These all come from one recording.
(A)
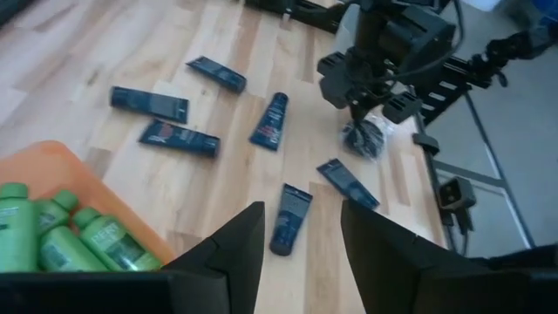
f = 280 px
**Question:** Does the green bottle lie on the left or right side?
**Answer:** Left.

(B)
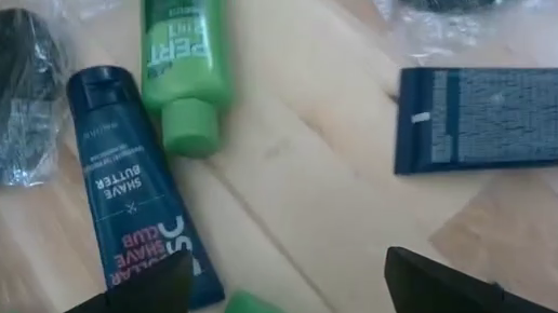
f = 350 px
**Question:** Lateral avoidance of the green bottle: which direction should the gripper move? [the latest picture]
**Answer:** Right.

